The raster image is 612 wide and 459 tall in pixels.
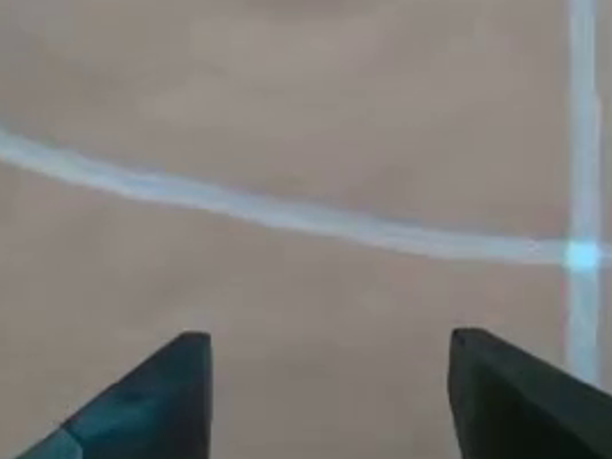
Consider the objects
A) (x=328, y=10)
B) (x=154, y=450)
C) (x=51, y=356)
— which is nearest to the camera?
(x=154, y=450)

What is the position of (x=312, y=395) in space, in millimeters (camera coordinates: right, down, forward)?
(1, 34, 154)

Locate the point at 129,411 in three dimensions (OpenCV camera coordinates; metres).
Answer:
(-0.018, 0.019, 0.075)

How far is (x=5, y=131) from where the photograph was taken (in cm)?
17.2

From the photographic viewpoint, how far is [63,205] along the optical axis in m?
0.166

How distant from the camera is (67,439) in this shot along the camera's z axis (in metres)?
0.069

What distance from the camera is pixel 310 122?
0.184 metres

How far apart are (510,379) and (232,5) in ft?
0.461

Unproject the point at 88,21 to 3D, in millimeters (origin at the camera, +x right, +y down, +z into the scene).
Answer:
(-56, -53, 189)

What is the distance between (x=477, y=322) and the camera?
167 mm

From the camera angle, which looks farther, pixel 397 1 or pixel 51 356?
pixel 397 1

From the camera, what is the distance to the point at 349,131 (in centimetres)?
18.5

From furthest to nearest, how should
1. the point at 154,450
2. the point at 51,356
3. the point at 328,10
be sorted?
the point at 328,10, the point at 51,356, the point at 154,450

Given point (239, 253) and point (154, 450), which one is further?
point (239, 253)

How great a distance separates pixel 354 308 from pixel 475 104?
0.066 m

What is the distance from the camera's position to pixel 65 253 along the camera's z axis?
16.1 centimetres

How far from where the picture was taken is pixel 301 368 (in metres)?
0.157

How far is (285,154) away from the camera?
0.588 ft

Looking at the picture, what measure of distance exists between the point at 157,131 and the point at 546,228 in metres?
0.095

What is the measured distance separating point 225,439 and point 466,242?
0.234ft

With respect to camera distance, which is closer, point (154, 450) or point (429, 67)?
point (154, 450)

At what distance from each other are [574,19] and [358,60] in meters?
0.064

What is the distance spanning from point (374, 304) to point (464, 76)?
0.069 m
